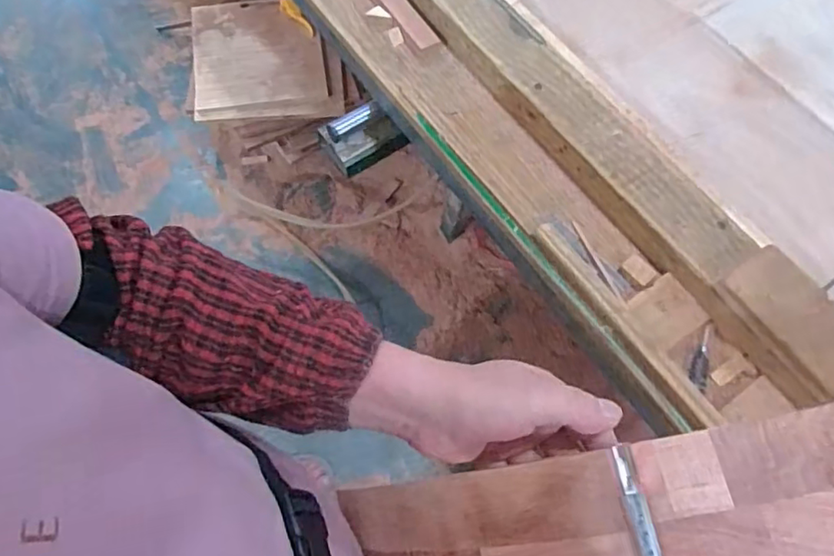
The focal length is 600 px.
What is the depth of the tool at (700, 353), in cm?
63.3
